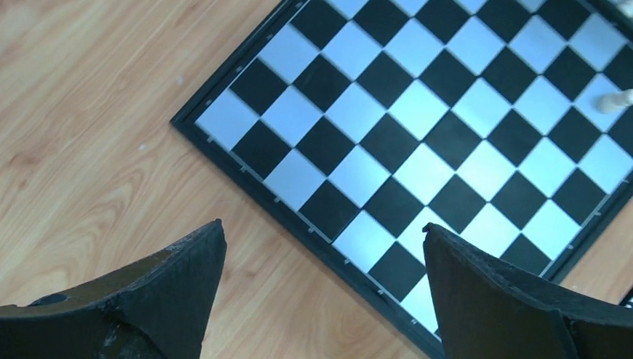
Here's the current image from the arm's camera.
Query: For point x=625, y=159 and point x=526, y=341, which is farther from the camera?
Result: Point x=625, y=159 is more distant.
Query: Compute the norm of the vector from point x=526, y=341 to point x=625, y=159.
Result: 31.0 centimeters
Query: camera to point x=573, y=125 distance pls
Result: Maybe 29.4 centimeters.
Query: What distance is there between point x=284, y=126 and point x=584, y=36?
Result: Roughly 25.7 centimeters in a straight line.
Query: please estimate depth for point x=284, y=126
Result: 29.6 centimeters from the camera.
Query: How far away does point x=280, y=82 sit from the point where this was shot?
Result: That's 29.8 centimeters.
